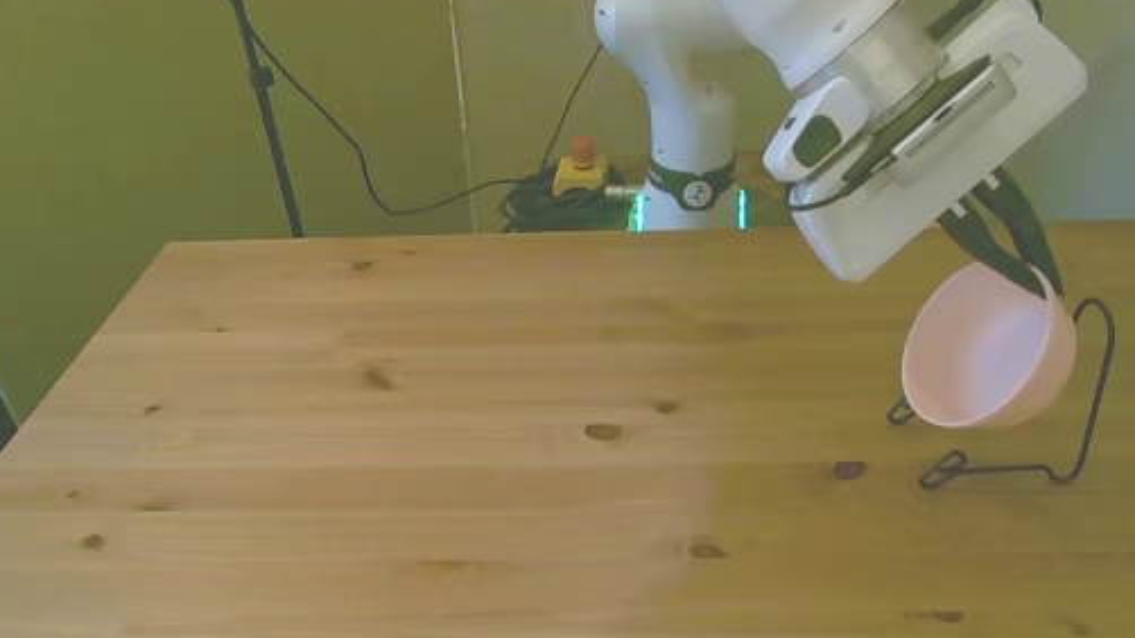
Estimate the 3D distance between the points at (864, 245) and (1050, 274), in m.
0.125
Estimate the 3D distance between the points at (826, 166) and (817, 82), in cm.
5.2
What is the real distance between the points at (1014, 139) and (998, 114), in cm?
1.9
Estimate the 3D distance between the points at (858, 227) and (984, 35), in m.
0.139
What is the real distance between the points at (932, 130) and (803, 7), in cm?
11.8
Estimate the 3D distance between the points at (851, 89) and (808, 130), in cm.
3.4
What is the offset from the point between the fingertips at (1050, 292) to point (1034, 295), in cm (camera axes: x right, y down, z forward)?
-1.6, 0.2, -0.9
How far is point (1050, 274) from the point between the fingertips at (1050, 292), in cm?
1.9
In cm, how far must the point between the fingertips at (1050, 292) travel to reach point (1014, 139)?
11.1
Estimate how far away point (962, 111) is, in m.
0.566
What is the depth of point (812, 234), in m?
0.578
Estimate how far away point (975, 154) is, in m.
0.568
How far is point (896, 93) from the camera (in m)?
0.539
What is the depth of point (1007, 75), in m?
0.559
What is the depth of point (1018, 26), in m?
0.553
